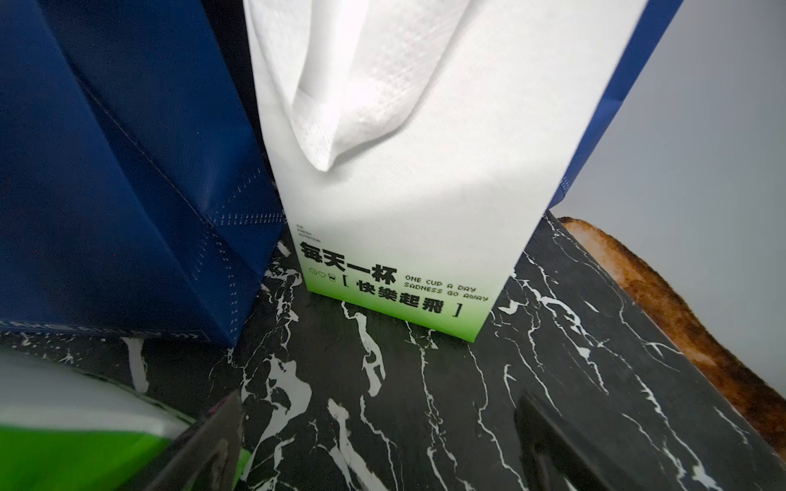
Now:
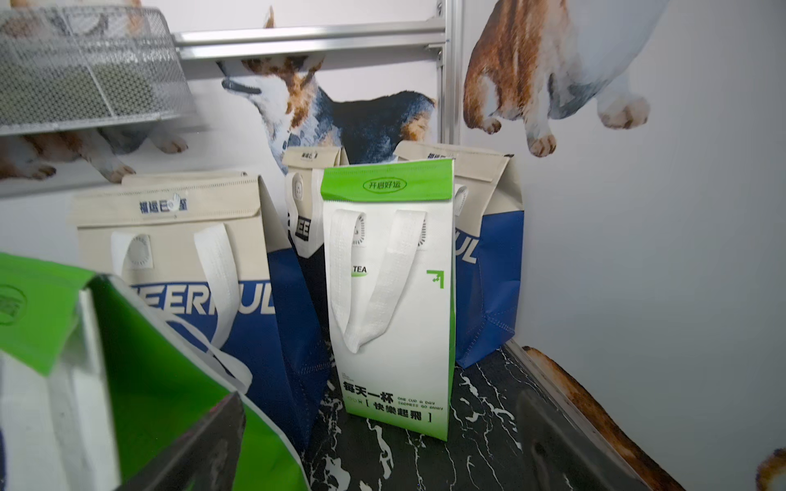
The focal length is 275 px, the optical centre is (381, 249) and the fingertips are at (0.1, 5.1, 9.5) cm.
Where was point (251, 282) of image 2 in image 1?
out of view
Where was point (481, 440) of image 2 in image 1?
[524, 341]
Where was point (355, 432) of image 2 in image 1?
[321, 321]
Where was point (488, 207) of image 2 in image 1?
out of view
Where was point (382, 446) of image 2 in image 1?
[367, 344]
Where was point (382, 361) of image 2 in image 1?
[388, 206]
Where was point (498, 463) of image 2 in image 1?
[552, 378]
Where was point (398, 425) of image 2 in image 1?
[395, 316]
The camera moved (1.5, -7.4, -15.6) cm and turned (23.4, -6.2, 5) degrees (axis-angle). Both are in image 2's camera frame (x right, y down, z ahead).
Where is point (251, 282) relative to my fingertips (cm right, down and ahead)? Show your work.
In image 1: out of view, so can't triangulate
Depth ≈ 24.6 cm
Right of the camera ≈ -11.7 cm
Down from the camera ≈ 2.8 cm
From the fingertips = (right, down, depth) - fingertips = (-11.7, 2.8, 24.6) - (0.1, 5.1, 9.5) = (-11.8, -2.3, 15.1) cm
Between the fingers? no
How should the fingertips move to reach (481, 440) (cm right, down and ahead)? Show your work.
In image 1: (524, 341)
Lens distortion: small
With the camera's turn undone = (524, 341) rotated by (-23.4, 6.2, -5) degrees = (628, 490)
Shift in x = 628 - 481 = 147 px
Pixels from centre = 628 - 381 = 247 px
Depth = (focal length * move right - pixels from centre * move ahead) / shift = (275 * 1.5 - 247 * (-15.6)) / 147 = (412.5 - (-3853.2)) / 147 = 4265.7 / 147 = 29.0 cm
Right of the camera ≈ 10.6 cm
Down from the camera ≈ 18.8 cm
From the fingertips = (right, down, depth) - fingertips = (10.6, 18.8, 29.0) - (0.1, 5.1, 9.5) = (10.5, 13.7, 19.5) cm
Between the fingers? no
